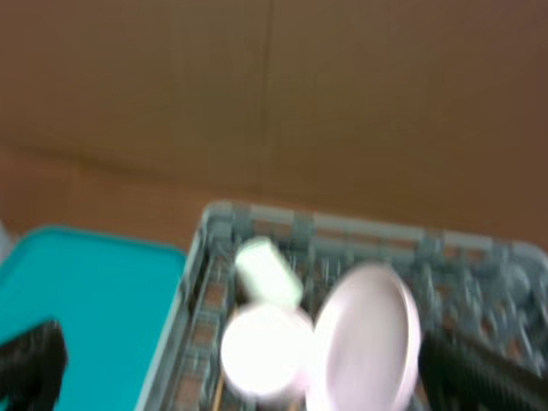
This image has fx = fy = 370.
* **point-to-point distance the cup near (267, 272)–the plate near (369, 336) (inches):** 5.5
* **Distance (pixel (344, 122), the bowl near (267, 353)) (inches):** 14.1
* **the plate near (369, 336) camera depth (inches):** 16.1
* **depth to the cup near (267, 272) (inches):** 18.6
